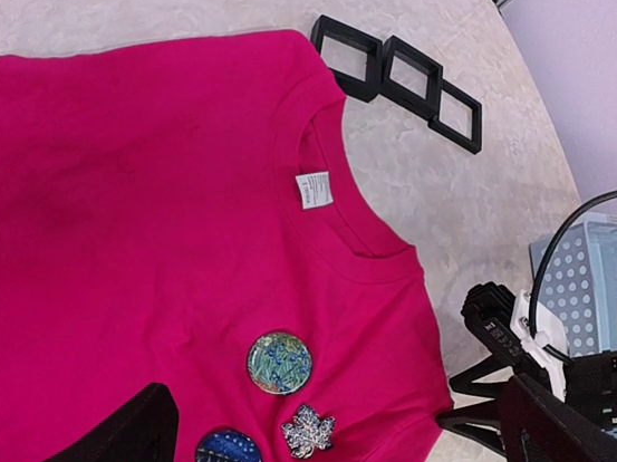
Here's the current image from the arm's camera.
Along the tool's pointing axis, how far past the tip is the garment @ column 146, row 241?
~14 cm
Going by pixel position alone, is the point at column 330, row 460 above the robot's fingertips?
No
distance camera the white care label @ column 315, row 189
~28 cm
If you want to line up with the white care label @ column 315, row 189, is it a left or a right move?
Left
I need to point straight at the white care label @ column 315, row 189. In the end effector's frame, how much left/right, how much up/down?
Left: 1 cm; down: 2 cm
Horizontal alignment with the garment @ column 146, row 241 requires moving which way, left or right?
Left
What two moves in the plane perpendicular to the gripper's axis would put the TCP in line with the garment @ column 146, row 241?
Left: 12 cm; down: 3 cm
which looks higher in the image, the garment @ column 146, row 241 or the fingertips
The garment @ column 146, row 241
